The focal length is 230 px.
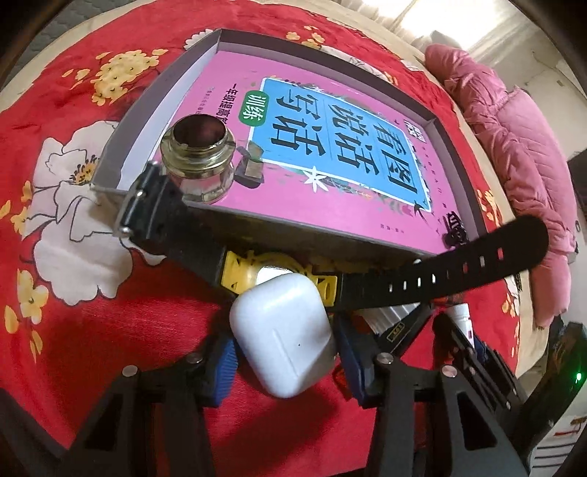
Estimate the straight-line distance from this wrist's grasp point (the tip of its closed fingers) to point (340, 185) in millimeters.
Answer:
91

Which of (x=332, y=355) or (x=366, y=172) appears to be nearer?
(x=332, y=355)

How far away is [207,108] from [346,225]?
13.0 centimetres

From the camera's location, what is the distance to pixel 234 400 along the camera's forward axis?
9.1 centimetres

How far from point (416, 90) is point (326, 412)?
557mm

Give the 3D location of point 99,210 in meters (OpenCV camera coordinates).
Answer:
(-0.096, -0.023, 0.082)

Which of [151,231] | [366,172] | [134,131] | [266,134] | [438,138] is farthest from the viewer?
[438,138]

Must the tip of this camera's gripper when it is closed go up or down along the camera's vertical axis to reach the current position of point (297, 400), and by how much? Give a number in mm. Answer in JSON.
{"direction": "down", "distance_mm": 41}

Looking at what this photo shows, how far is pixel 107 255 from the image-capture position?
82mm

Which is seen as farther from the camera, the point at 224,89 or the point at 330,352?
the point at 224,89

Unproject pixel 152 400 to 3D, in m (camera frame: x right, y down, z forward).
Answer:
(-0.051, 0.054, 0.059)

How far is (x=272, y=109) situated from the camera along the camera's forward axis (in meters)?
0.149

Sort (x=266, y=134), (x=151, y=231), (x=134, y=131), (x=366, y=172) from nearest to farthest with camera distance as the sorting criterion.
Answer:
(x=151, y=231) < (x=134, y=131) < (x=266, y=134) < (x=366, y=172)

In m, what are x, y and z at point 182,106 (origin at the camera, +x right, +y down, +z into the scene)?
(-0.079, -0.109, 0.123)

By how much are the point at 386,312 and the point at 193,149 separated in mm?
121

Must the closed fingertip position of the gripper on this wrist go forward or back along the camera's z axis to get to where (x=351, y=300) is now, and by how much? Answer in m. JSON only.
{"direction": "back", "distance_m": 0.025}

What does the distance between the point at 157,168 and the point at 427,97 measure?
0.536m

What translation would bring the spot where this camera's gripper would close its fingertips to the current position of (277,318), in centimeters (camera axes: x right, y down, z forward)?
(-0.5, -0.9, -4.0)

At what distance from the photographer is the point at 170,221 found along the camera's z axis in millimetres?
67

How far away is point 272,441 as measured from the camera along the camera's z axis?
3.51 inches

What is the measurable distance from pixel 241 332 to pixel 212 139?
0.083 m

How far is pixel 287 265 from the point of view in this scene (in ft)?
0.395

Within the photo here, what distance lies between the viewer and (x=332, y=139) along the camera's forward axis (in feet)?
0.521

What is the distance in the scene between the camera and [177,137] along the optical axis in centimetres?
7.9

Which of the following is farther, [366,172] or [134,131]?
[366,172]

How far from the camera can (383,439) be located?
0.133 ft
